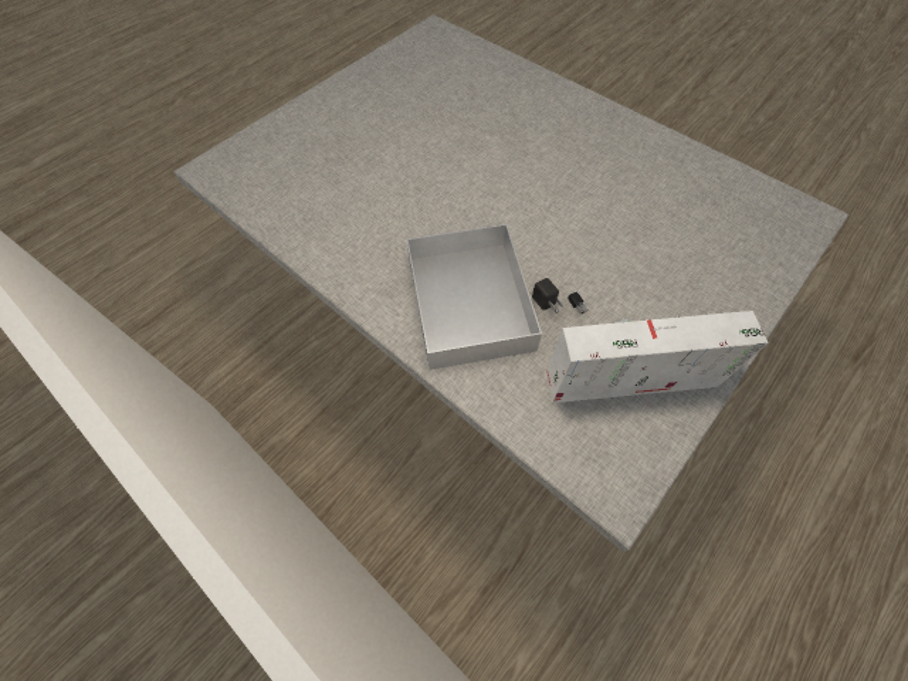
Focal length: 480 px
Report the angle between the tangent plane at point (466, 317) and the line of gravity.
90 degrees
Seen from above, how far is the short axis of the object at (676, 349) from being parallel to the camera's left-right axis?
85 degrees
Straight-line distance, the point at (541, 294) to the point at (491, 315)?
80 millimetres
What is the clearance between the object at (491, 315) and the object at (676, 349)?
37 millimetres
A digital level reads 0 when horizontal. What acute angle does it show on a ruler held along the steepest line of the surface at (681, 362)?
90 degrees
